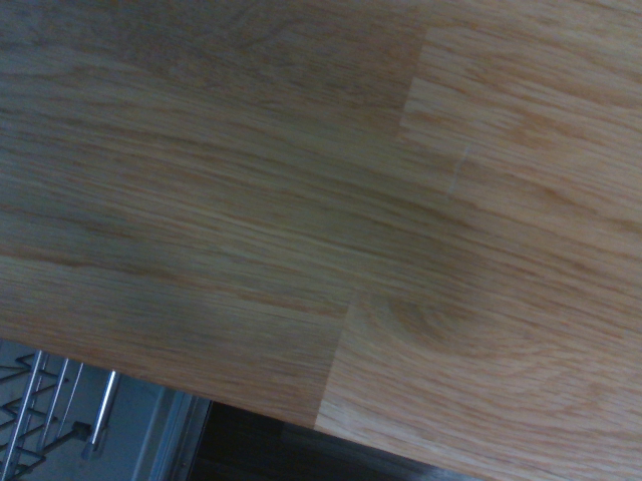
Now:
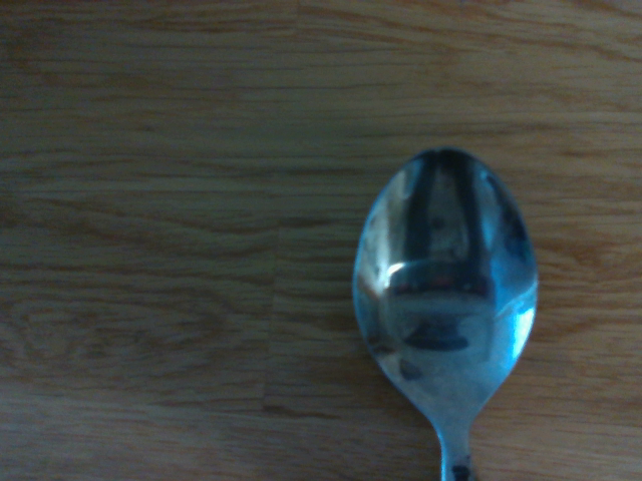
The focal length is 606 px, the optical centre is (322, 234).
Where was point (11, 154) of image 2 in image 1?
out of view
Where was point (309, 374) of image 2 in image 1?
out of view
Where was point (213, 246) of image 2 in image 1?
out of view
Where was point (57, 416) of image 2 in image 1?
out of view
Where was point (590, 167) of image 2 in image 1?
out of view
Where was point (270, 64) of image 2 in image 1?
out of view
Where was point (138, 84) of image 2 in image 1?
out of view
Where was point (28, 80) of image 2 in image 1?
out of view
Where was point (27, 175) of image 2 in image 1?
out of view
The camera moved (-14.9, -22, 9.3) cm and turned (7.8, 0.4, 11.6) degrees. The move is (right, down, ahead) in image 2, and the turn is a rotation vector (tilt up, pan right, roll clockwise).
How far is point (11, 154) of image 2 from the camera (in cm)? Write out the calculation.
Same point in image 1: out of view, so can't triangulate
Estimated depth ≈ 18.3 cm
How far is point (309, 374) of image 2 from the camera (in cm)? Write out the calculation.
Same point in image 1: out of view, so can't triangulate
Estimated depth ≈ 16.9 cm
